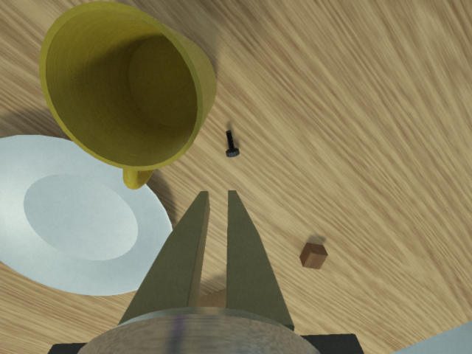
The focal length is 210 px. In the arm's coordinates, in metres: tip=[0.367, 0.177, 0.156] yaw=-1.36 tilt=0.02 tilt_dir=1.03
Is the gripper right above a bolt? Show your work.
Bolt: pixel (231, 146)
Where the gripper would land: (224, 147)
Error right in the picture: about 0.007 m
Error up in the picture: about 0.005 m
Picture right, in the arm's axes = (cos(yaw), sin(yaw)) = (cos(-1.36), sin(-1.36)) = (0.209, -0.978)
Picture up, in the arm's axes = (-sin(yaw), cos(yaw)) = (0.978, 0.209)
Move = error right * picture right + error up * picture up = 0.007 * (0.209, -0.978) + 0.005 * (0.978, 0.209) = (0.006, -0.006) m
New position = tip + move = (0.367, 0.177) + (0.006, -0.006) = (0.373, 0.171) m
Distance to move = sqrt(0.006^2 + (-0.006)^2) = 0.008 m
Lined up (within 0.02 m)? 0.008 < 0.02, so yes
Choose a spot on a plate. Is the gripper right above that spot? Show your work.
Plate: pixel (75, 218)
Where the gripper would land: (224, 147)
Error right in the picture: about -0.192 m
Error up in the picture: about -0.088 m
Picture right, in the arm's axes = (cos(yaw), sin(yaw)) = (cos(-1.36), sin(-1.36)) = (0.209, -0.978)
Picture up, in the arm's axes = (-sin(yaw), cos(yaw)) = (0.978, 0.209)
Move = error right * picture right + error up * picture up = -0.192 * (0.209, -0.978) + (-0.088) * (0.978, 0.209) = (-0.126, 0.169) m
New position = tip + move = (0.367, 0.177) + (-0.126, 0.169) = (0.241, 0.346) m
Distance to move = sqrt((-0.126)^2 + 0.169^2) = 0.211 m
Lined up (within 0.02 m)? 0.211 >= 0.02, so no
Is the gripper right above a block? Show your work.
Block: pixel (313, 256)
Where the gripper would land: (224, 147)
Error right in the picture: about 0.110 m
Error up in the picture: about -0.146 m
Picture right, in the arm's axes = (cos(yaw), sin(yaw)) = (cos(-1.36), sin(-1.36)) = (0.209, -0.978)
Picture up, in the arm's axes = (-sin(yaw), cos(yaw)) = (0.978, 0.209)
Move = error right * picture right + error up * picture up = 0.110 * (0.209, -0.978) + (-0.146) * (0.978, 0.209) = (-0.120, -0.138) m
New position = tip + move = (0.367, 0.177) + (-0.120, -0.138) = (0.247, 0.039) m
Distance to move = sqrt((-0.120)^2 + (-0.138)^2) = 0.183 m
Lined up (within 0.02 m)? 0.183 >= 0.02, so no
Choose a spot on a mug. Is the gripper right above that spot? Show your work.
Mug: pixel (125, 86)
Where the gripper would land: (224, 147)
Error right in the picture: about -0.086 m
Error up in the picture: about 0.063 m
Picture right, in the arm's axes = (cos(yaw), sin(yaw)) = (cos(-1.36), sin(-1.36)) = (0.209, -0.978)
Picture up, in the arm's axes = (-sin(yaw), cos(yaw)) = (0.978, 0.209)
Move = error right * picture right + error up * picture up = -0.086 * (0.209, -0.978) + 0.063 * (0.978, 0.209) = (0.044, 0.097) m
New position = tip + move = (0.367, 0.177) + (0.044, 0.097) = (0.411, 0.274) m
Distance to move = sqrt(0.044^2 + 0.097^2) = 0.107 m
Lined up (within 0.02 m)? 0.107 >= 0.02, so no
